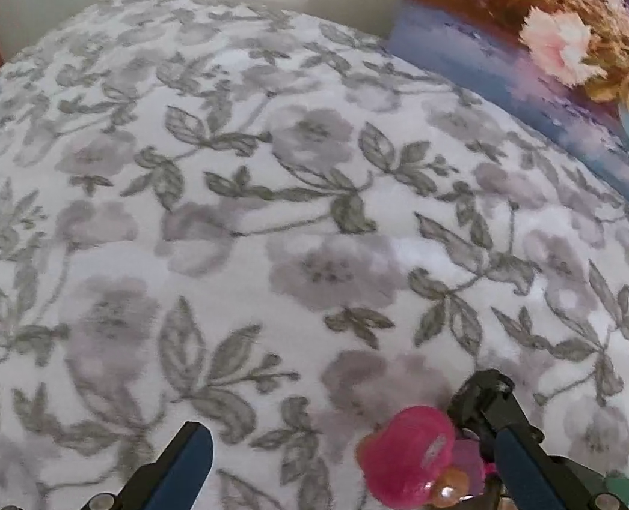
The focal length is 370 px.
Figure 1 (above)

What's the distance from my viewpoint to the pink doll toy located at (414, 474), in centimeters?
roughly 10.5 cm

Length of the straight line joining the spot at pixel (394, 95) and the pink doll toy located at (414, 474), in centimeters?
roughly 28.9 cm

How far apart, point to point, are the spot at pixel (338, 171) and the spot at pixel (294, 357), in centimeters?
roughly 12.7 cm

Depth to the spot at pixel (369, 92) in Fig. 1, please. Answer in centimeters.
roughly 29.4 cm

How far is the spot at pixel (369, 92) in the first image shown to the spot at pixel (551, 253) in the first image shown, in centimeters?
roughly 19.6 cm

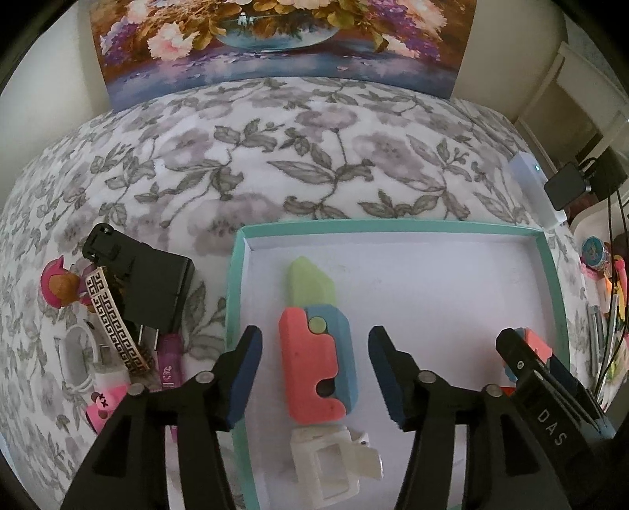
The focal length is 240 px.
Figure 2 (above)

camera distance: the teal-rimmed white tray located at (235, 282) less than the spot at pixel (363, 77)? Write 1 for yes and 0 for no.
1

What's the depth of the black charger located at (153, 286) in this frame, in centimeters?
roughly 12.8 cm

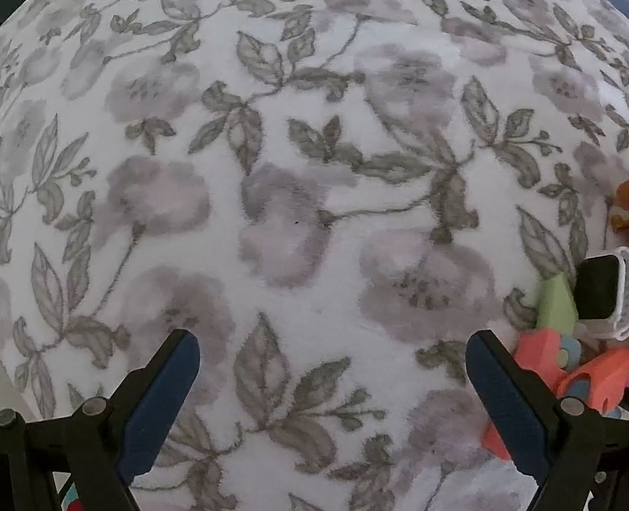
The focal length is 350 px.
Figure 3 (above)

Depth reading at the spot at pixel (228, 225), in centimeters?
roughly 17.3 cm

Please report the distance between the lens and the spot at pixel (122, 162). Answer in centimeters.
roughly 18.2 cm

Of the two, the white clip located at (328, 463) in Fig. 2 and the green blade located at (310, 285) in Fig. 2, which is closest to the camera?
the white clip

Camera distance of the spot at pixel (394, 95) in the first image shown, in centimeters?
roughly 29.6 cm

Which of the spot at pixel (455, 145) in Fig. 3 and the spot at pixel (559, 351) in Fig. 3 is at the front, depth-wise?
the spot at pixel (559, 351) in Fig. 3

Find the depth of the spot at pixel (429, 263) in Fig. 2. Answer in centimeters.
roughly 17.0 cm

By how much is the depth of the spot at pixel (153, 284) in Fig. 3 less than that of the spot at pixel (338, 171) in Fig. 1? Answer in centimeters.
7.6 cm

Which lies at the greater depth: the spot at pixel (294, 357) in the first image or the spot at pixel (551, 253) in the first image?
the spot at pixel (551, 253) in the first image

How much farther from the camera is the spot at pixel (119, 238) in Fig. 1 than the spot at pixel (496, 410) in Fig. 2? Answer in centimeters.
15.6 cm

